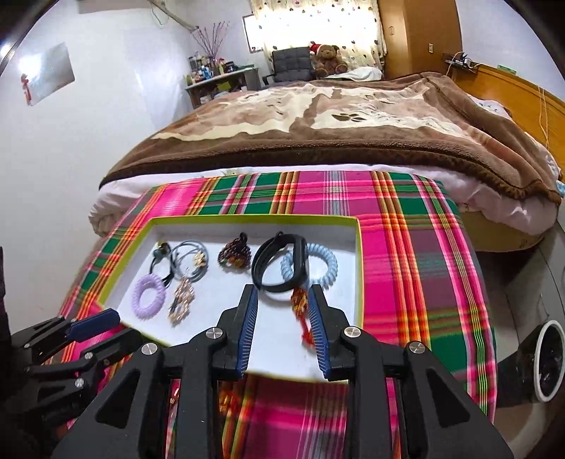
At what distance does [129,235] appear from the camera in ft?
1.031

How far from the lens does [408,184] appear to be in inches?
10.56

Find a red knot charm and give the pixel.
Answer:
(302, 307)

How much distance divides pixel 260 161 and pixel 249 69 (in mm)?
2086

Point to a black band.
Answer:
(279, 263)

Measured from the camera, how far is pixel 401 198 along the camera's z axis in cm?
25.3

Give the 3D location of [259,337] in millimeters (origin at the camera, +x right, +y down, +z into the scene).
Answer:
(-19, 85, 171)

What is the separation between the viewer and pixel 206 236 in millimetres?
266

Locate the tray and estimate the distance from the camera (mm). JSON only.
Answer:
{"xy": [277, 347], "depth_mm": 163}

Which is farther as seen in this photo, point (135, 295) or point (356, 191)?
point (356, 191)

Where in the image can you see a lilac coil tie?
(149, 296)

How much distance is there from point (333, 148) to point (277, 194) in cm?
20.5

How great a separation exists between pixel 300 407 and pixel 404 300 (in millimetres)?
126

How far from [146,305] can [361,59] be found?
2646mm

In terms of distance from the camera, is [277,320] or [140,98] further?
[140,98]

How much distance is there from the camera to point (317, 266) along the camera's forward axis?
21.1cm

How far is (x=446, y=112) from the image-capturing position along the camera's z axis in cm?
73.2

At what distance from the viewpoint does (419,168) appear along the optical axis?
0.367 m

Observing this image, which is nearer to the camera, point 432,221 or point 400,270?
point 400,270

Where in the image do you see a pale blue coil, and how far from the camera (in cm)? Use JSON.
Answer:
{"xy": [320, 264], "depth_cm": 21.2}

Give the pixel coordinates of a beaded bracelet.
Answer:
(234, 252)

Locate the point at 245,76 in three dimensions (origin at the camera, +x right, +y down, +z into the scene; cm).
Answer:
(-36.7, -165.4, 176.8)

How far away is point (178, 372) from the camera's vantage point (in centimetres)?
6.3
